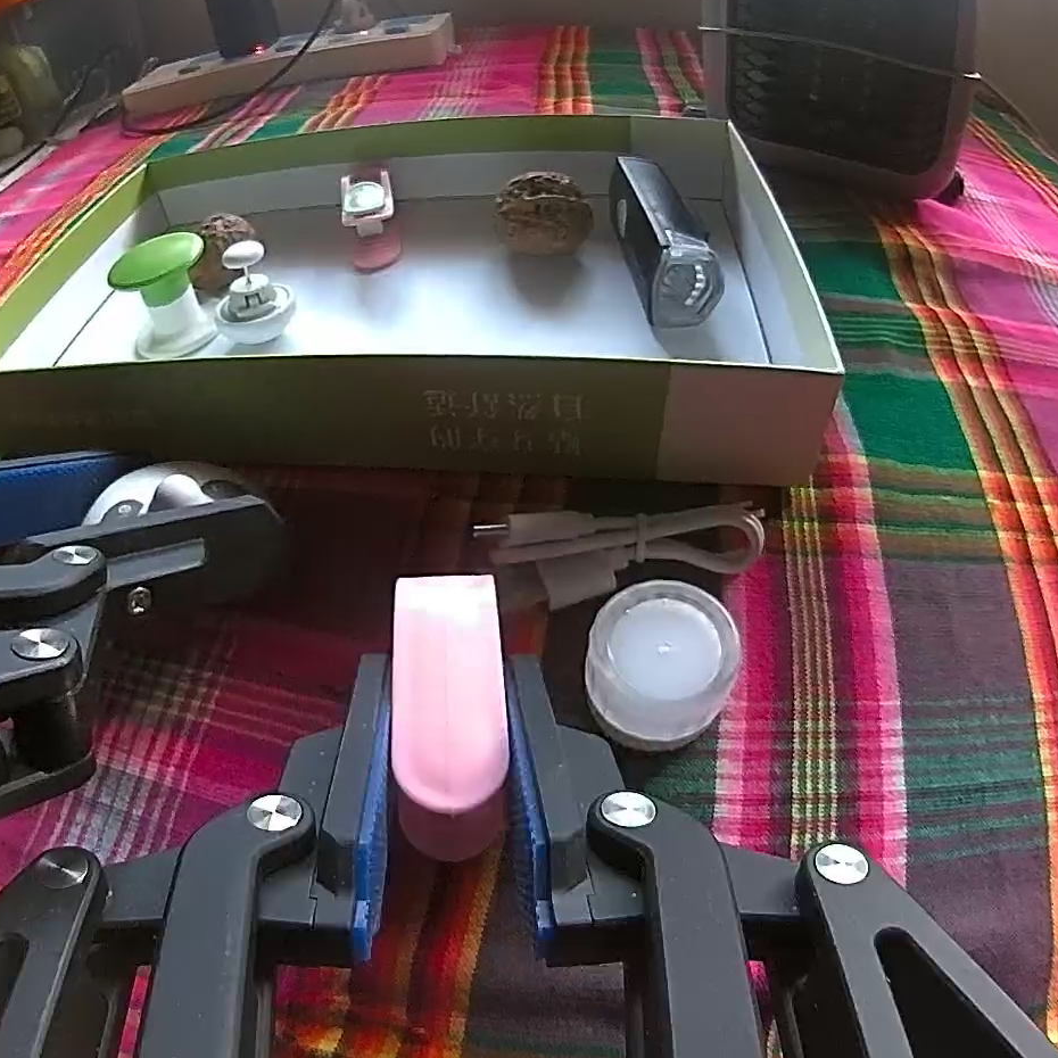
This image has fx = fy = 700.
[request] Down or up in the picture: which way must the pink clip go to end up at the power strip?
[reply] Up
[request] Quick check: is the pink clip more than 3.7 centimetres wide? Answer yes or no.
[reply] No
[request] would the power strip travel farther from the camera or closer to it on its way to the pink clip?
[reply] Closer
